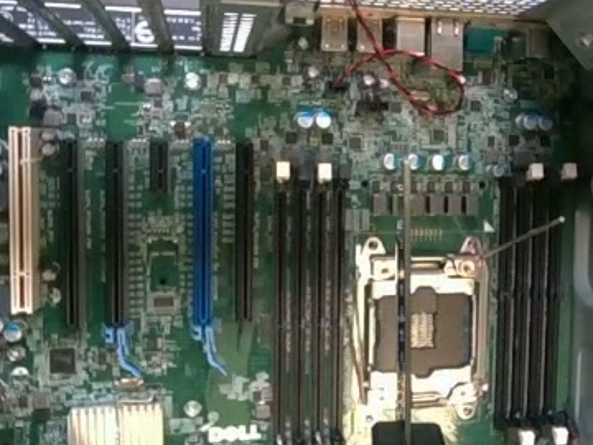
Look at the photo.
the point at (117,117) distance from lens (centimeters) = 32.3
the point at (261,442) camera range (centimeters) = 34.6
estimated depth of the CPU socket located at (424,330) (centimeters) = 35.1
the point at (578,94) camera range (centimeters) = 35.1
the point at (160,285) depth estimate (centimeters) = 33.3
